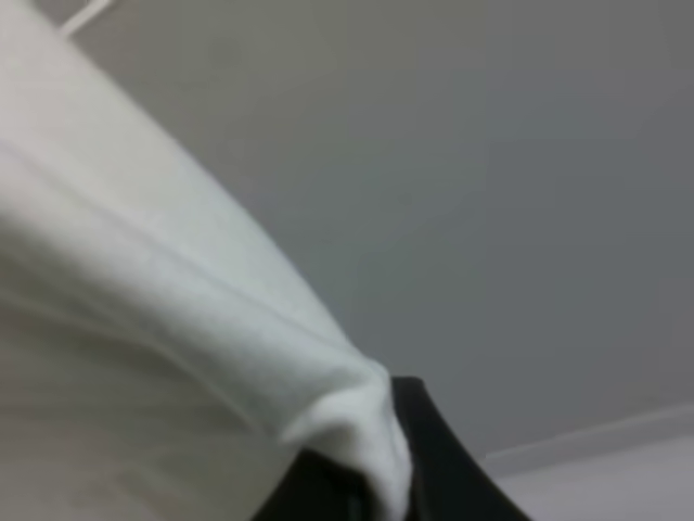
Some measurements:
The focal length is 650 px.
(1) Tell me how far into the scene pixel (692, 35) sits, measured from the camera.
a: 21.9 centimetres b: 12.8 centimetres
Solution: b
